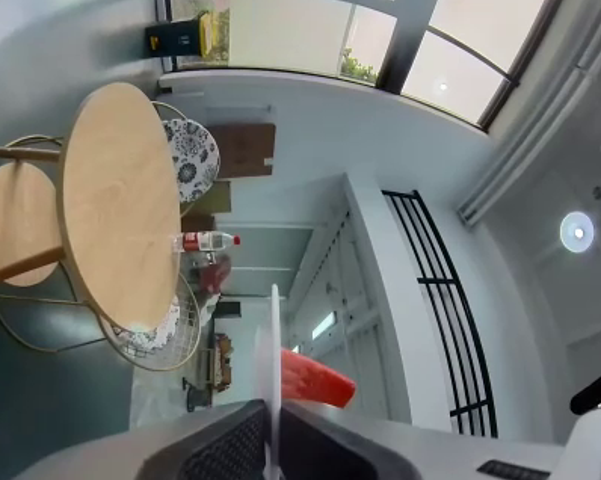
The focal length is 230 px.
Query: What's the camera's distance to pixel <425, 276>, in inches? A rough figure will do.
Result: Estimated at 104 in.
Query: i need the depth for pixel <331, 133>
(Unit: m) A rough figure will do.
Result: I'd say 2.82 m.
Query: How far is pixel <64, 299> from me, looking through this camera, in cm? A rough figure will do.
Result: Pixel <64, 299> sits about 73 cm away.
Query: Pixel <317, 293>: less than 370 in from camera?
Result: yes
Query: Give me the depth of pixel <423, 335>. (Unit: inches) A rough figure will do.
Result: Its depth is about 77 in.
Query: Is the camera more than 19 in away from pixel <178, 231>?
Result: yes
